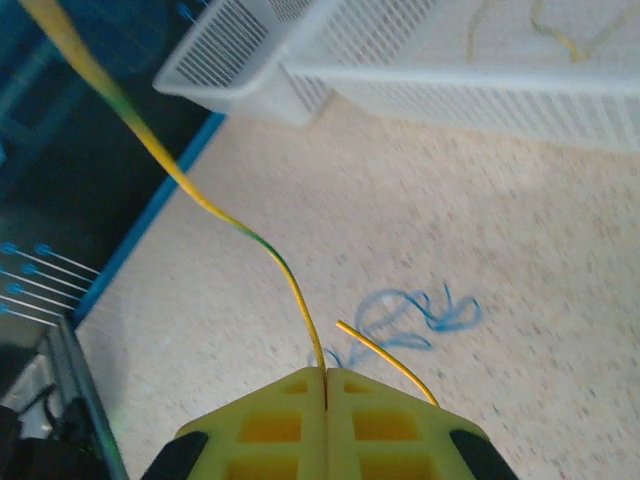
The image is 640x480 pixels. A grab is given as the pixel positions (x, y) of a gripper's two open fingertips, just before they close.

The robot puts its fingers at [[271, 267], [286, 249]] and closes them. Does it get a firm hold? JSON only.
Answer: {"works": true}

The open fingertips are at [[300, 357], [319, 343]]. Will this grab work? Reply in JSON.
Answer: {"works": false, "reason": "finger_hits_object"}

